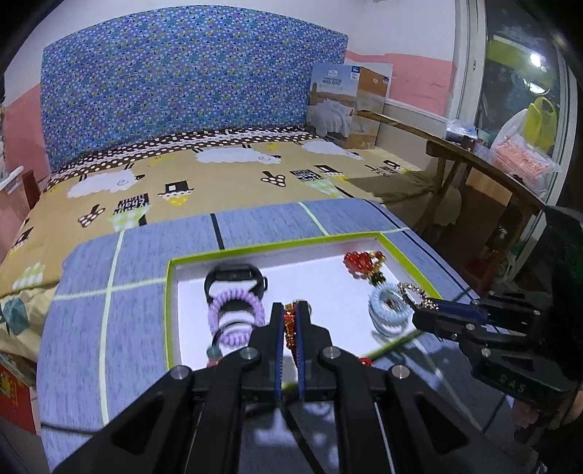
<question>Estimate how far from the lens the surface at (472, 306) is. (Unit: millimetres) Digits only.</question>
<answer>127</answer>
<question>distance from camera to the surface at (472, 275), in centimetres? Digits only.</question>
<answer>94.3</answer>
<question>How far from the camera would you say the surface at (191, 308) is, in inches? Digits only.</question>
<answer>8.2</answer>
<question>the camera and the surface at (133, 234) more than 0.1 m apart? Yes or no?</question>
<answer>Yes</answer>
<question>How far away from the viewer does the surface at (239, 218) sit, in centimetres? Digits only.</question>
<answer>34.2</answer>
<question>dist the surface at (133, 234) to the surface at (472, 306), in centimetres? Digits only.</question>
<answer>41.6</answer>
